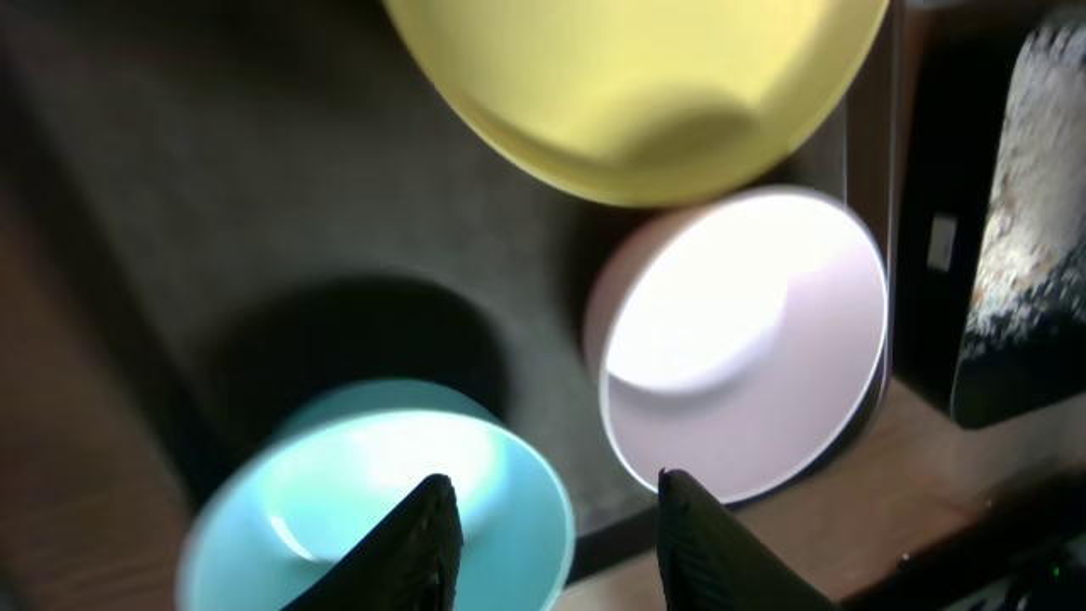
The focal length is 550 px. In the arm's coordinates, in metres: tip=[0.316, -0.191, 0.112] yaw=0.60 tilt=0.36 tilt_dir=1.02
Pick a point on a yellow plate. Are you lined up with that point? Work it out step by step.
Yellow plate: at (642, 99)
Going straight down, the gripper lands at: (438, 302)
Gap right in the picture: about 0.077 m
Gap up in the picture: about 0.072 m
Picture right, in the arm's axes = (cos(yaw), sin(yaw)) = (cos(0.60), sin(0.60)) = (0.825, 0.565)
Picture up, in the arm's axes = (-sin(yaw), cos(yaw)) = (-0.565, 0.825)
Move = gap right * picture right + gap up * picture up = 0.077 * (0.825, 0.565) + 0.072 * (-0.565, 0.825) = (0.023, 0.103) m
New position = tip + move = (0.316, -0.191) + (0.023, 0.103) = (0.339, -0.088) m
Length of the move = sqrt(0.023^2 + 0.103^2) = 0.106 m
Lined up (within 0.02 m)? 0.106 >= 0.02, so no
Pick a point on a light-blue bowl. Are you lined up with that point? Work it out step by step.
Light-blue bowl: at (280, 523)
Going straight down, the gripper lands at: (438, 302)
Gap right in the picture: about -0.064 m
Gap up in the picture: about -0.080 m
Picture right, in the arm's axes = (cos(yaw), sin(yaw)) = (cos(0.60), sin(0.60)) = (0.825, 0.565)
Picture up, in the arm's axes = (-sin(yaw), cos(yaw)) = (-0.565, 0.825)
Move = gap right * picture right + gap up * picture up = -0.064 * (0.825, 0.565) + (-0.080) * (-0.565, 0.825) = (-0.008, -0.102) m
New position = tip + move = (0.316, -0.191) + (-0.008, -0.102) = (0.308, -0.293) m
Length of the move = sqrt((-0.008)^2 + (-0.102)^2) = 0.102 m
Lined up (within 0.02 m)? 0.102 >= 0.02, so no
